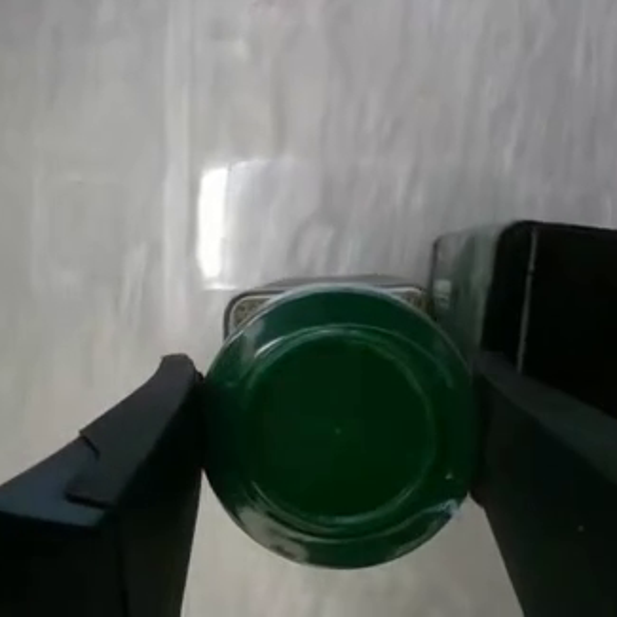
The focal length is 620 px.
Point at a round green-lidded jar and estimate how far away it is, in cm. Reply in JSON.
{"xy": [340, 435], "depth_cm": 9.6}
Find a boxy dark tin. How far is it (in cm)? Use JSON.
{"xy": [570, 306], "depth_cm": 11.5}
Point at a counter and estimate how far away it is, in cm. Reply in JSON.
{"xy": [42, 160], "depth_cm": 20.9}
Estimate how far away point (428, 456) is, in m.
0.09
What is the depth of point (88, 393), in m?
0.21
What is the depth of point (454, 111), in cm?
19.7
